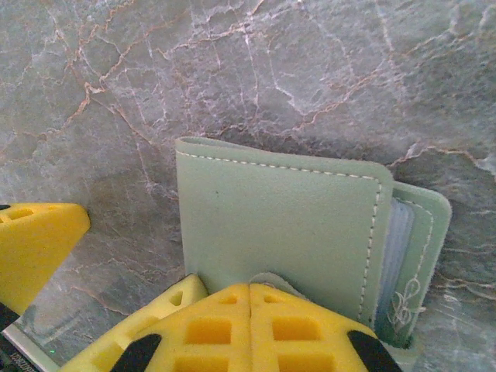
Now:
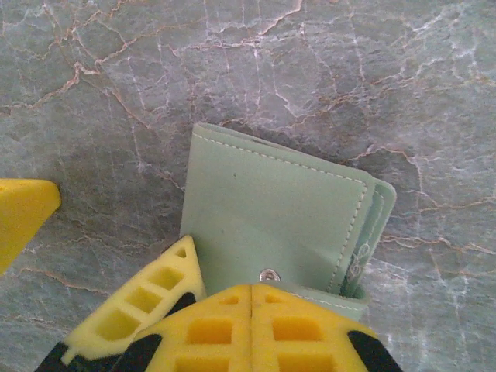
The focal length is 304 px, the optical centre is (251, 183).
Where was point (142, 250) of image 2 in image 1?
[161, 277]
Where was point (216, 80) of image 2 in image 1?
[208, 80]
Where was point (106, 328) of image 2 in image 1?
moved
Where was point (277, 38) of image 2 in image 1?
[269, 15]
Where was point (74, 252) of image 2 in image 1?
[106, 274]
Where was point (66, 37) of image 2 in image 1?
[75, 58]
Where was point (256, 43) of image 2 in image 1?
[246, 27]
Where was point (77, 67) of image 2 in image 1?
[86, 87]
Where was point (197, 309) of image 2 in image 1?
on the gripper
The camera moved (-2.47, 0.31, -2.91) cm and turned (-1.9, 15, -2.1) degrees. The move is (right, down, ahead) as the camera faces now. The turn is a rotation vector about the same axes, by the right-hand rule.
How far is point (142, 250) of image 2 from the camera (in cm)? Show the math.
In image 1: (161, 277)
Lens distortion: small
With the camera's turn undone = (161, 277) rotated by (1.9, -15, 2.1) degrees = (62, 272)
Parallax in x = 62 - 142 = -80 px
Pixels from centre = 62 - 251 = -189 px
Depth = (focal length × move right - pixels from centre × move ahead) / parallax = (304 × (-2.47) - (-189) × (-2.91)) / (-80) = (-750.88 - 549.99) / (-80) = -1300.87 / (-80) = 16.3 cm
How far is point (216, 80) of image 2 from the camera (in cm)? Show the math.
In image 1: (208, 80)
Lens distortion: small
With the camera's turn undone = (208, 80) rotated by (1.9, -15, 2.1) degrees = (125, 57)
Parallax in x = 125 - 216 = -91 px
Pixels from centre = 125 - 251 = -126 px
Depth = (focal length × move right - pixels from centre × move ahead) / parallax = (304 × (-2.47) - (-126) × (-2.91)) / (-91) = (-750.88 - 366.66) / (-91) = -1117.54 / (-91) = 12.3 cm
